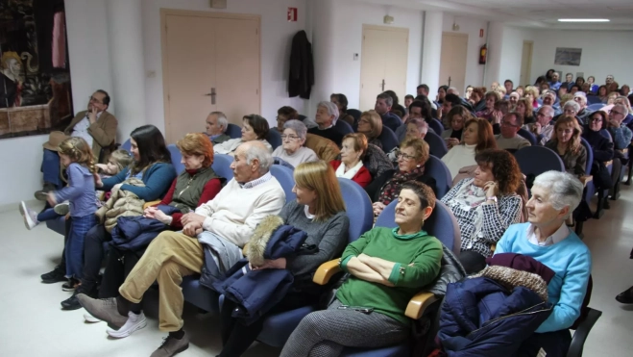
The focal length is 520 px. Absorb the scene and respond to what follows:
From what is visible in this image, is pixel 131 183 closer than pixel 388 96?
Yes

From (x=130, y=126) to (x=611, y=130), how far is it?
18.5 feet

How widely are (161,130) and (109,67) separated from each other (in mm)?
1043

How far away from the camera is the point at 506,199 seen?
3.01 meters

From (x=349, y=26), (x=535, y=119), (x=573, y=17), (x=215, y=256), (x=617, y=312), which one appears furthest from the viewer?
(x=573, y=17)

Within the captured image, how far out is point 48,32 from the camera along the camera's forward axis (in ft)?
18.3

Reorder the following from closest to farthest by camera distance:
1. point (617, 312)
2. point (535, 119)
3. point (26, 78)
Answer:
point (617, 312) → point (26, 78) → point (535, 119)

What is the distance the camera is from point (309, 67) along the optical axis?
8.44 m

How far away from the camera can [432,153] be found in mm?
4980

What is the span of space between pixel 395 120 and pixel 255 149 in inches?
157

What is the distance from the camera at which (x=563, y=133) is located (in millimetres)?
4734

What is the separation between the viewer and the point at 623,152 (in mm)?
5996

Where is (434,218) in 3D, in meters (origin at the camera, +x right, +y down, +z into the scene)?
(0.59, 0.20, 2.60)

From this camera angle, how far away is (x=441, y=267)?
2408 mm

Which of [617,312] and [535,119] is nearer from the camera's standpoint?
[617,312]

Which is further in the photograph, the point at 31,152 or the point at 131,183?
the point at 31,152

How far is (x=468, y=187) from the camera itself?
332 centimetres

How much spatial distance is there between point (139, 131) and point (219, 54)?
3.88m

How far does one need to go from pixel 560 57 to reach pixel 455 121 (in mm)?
14581

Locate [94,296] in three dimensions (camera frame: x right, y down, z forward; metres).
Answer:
(-1.46, 0.78, 3.42)

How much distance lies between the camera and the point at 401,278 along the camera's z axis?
2.26 metres

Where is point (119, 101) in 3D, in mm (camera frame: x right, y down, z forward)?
(-2290, -893, 6055)

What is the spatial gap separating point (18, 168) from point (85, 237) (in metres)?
2.72
